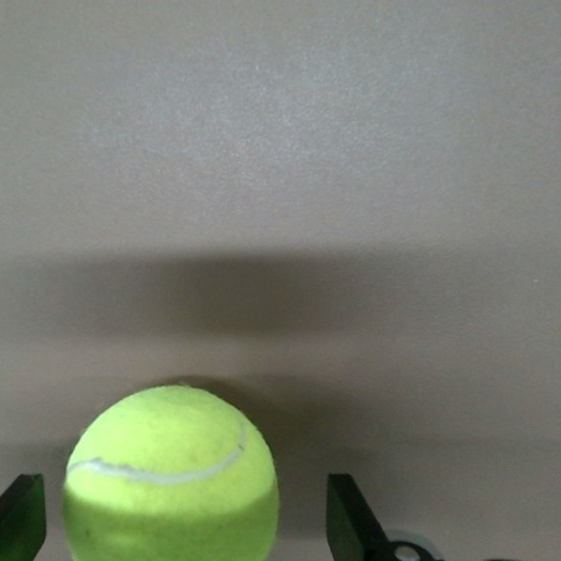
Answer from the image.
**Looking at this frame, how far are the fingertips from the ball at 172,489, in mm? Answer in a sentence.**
Measured at the fingertips, my distance to the ball at 172,489 is 39 mm.

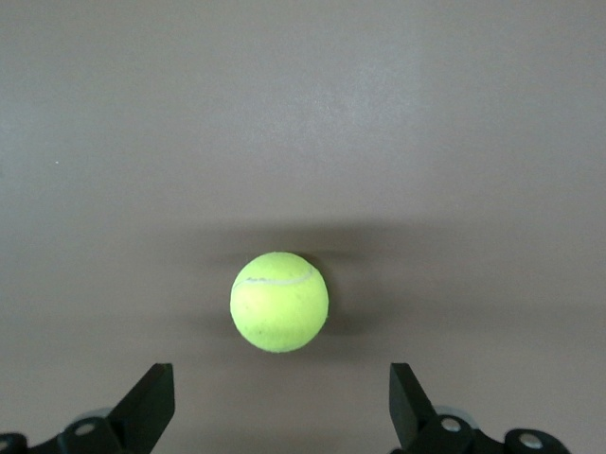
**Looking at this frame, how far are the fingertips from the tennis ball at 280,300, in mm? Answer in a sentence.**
Measured at the fingertips, my distance to the tennis ball at 280,300 is 78 mm.

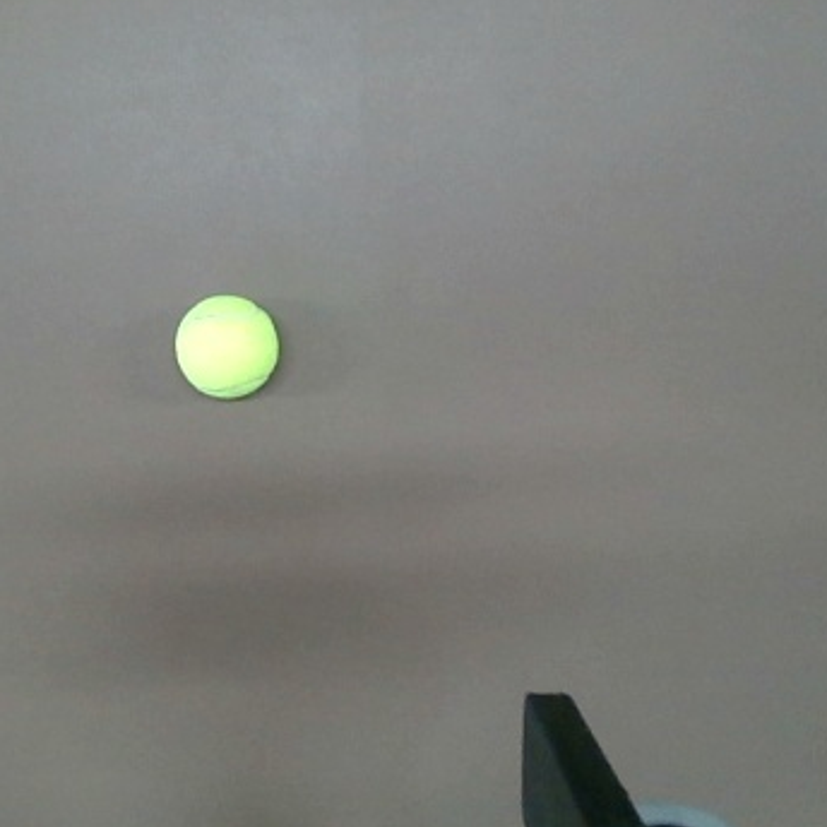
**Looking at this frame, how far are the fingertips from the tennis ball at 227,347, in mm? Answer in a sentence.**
Measured at the fingertips, my distance to the tennis ball at 227,347 is 434 mm.

